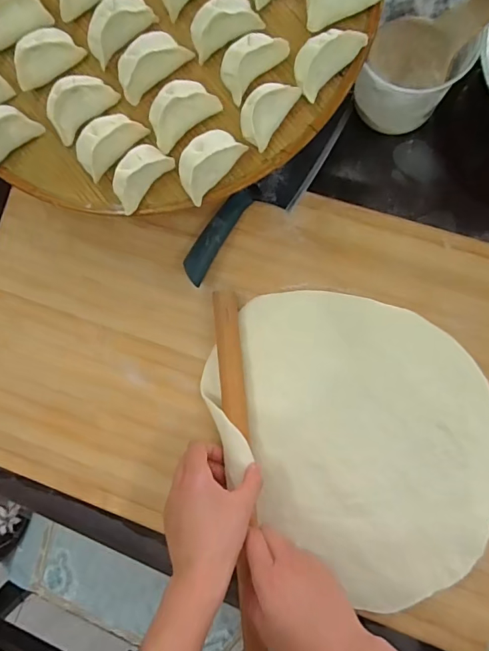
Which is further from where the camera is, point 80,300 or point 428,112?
point 80,300

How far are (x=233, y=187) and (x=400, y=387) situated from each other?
0.854ft

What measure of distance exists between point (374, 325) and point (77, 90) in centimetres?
36.0

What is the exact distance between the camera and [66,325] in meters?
0.538

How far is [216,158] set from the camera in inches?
15.43

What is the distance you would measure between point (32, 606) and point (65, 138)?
1.454 meters

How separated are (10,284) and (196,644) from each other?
433mm

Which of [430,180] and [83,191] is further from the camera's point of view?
[430,180]

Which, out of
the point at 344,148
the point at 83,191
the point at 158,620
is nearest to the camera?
the point at 158,620

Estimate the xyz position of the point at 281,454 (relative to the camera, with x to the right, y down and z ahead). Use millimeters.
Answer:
(40, 139, 488)

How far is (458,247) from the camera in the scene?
0.484 metres

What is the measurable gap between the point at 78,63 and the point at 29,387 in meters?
0.350

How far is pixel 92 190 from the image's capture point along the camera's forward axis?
42.8 cm

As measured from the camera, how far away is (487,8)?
0.394m

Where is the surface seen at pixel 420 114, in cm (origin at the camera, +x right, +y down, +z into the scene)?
(18.2, -21.9, 47.2)

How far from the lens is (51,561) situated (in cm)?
85.5

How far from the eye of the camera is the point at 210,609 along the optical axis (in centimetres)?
36.3

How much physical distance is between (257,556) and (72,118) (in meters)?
0.431

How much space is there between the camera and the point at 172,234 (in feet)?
1.717

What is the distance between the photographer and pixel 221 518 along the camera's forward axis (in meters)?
0.404

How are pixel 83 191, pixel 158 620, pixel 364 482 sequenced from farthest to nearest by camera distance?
pixel 364 482, pixel 83 191, pixel 158 620

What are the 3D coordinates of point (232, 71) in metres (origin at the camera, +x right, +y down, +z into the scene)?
(-0.010, -0.221, 0.395)

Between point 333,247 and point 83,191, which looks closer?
point 83,191
